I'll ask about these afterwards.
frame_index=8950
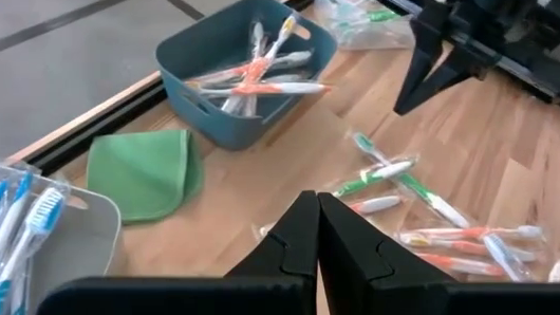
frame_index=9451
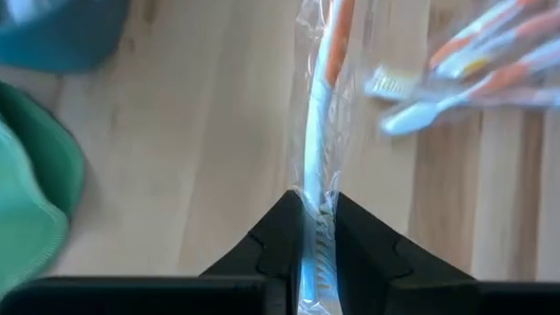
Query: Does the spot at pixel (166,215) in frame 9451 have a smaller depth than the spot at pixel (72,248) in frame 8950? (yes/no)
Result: Yes.
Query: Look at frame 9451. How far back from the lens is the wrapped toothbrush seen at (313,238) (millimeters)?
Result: Roughly 93 mm.
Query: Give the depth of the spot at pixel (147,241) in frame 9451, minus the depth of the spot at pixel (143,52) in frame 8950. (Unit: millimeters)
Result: -1459 mm.
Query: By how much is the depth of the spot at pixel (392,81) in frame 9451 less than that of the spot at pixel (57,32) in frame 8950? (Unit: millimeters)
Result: 1408 mm.
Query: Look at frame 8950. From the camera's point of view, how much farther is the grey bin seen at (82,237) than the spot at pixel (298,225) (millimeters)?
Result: Roughly 221 mm.
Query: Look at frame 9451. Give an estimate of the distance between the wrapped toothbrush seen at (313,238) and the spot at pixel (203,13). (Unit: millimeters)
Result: Roughly 178 mm.
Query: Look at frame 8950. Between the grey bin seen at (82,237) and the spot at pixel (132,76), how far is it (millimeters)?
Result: Roughly 1420 mm.
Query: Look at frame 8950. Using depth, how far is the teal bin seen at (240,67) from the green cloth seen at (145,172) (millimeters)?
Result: Roughly 175 mm.
